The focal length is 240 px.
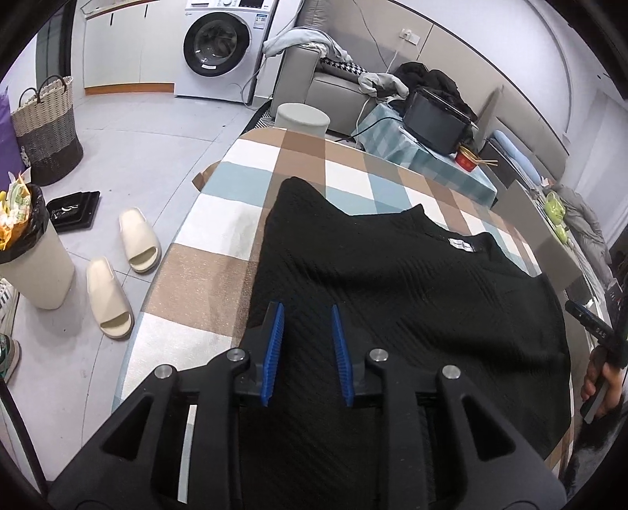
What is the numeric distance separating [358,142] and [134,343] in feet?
4.964

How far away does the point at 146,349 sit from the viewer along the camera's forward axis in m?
0.139

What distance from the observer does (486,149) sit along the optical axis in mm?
2012

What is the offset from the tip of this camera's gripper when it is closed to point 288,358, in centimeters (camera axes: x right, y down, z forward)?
(-1.1, 3.3, 1.0)

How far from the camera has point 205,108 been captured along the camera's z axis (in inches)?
58.09

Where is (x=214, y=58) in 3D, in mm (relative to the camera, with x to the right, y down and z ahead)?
(-687, -1437, 1295)

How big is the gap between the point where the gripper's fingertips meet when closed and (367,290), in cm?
8.2

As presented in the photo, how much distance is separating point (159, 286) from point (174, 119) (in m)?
1.645

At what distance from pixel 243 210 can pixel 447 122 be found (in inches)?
37.72

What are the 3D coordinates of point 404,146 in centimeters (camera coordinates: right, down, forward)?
(40.6, -42.6, 87.5)

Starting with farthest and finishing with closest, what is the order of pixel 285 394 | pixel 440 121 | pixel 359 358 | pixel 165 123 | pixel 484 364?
pixel 165 123, pixel 440 121, pixel 484 364, pixel 285 394, pixel 359 358

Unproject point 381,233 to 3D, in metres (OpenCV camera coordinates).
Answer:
(0.078, -0.017, 0.244)

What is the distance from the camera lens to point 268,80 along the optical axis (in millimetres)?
1509

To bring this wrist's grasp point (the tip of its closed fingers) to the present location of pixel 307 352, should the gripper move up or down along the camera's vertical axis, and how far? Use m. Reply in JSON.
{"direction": "down", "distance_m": 0.031}

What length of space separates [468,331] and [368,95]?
5.083ft

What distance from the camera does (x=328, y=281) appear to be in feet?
0.613

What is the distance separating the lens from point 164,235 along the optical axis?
78.3cm

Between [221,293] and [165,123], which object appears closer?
[221,293]

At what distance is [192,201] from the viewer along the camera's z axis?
0.920 metres

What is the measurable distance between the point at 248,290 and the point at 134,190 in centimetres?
102.8

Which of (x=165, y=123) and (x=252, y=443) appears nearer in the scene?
(x=252, y=443)

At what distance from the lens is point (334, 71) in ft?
4.276

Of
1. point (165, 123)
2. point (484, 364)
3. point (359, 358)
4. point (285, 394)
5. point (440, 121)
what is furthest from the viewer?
point (165, 123)

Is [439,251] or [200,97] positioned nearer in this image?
[439,251]

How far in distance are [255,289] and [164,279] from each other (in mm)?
83

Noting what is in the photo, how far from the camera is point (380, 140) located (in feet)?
3.619

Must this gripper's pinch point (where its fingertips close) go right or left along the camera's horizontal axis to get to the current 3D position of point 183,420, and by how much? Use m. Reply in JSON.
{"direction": "left", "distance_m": 0.040}
